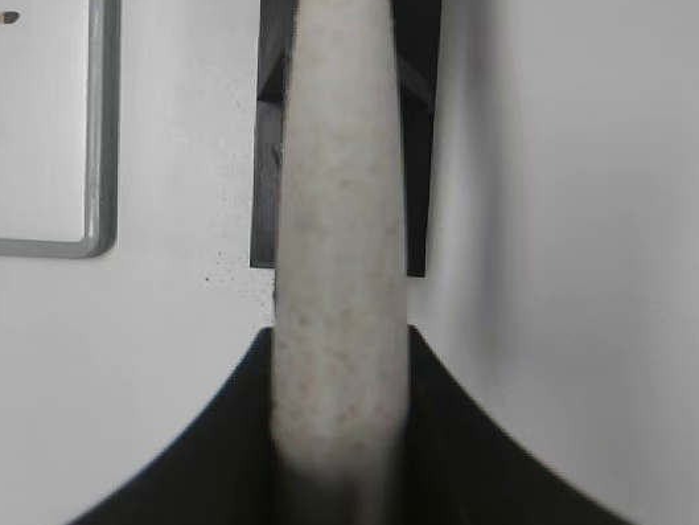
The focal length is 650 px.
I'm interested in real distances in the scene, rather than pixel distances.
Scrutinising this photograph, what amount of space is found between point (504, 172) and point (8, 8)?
0.23 metres

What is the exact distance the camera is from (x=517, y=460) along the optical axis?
0.256ft

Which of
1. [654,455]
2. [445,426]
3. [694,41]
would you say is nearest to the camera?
[445,426]

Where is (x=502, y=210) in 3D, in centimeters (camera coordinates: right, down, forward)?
(6.9, -2.3, 29.1)

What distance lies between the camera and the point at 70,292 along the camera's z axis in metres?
0.30

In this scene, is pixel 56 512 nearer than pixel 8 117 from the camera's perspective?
No

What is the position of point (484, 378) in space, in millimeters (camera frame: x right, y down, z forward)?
(62, 53, 301)

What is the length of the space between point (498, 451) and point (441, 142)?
223 mm

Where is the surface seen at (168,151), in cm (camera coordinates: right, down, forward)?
(-8.2, -5.0, 29.3)

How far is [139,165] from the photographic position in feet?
0.96

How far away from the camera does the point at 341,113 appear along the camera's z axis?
0.307 feet

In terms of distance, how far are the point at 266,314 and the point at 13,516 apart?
0.517 feet

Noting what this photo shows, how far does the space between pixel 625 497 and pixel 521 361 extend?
80mm

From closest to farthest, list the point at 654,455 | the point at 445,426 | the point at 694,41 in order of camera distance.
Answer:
the point at 445,426
the point at 694,41
the point at 654,455

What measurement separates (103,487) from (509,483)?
288 mm

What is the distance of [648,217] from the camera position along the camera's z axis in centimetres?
28.8

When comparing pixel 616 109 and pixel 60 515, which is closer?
pixel 616 109

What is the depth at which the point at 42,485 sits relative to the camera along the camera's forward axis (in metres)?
0.31

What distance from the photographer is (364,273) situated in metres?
0.09

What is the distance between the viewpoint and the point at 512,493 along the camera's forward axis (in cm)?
7.1

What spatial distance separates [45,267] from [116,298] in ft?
0.12

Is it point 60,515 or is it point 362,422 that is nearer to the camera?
point 362,422

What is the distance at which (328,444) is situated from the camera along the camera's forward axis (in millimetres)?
89
